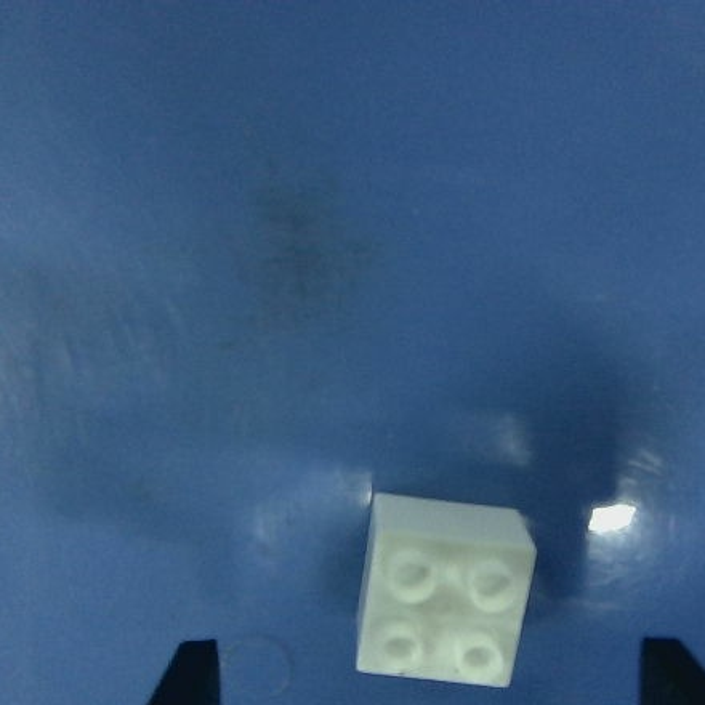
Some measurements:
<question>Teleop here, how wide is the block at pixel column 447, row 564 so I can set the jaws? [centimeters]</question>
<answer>about 3.7cm</answer>
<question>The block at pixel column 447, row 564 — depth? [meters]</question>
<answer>about 0.165m</answer>
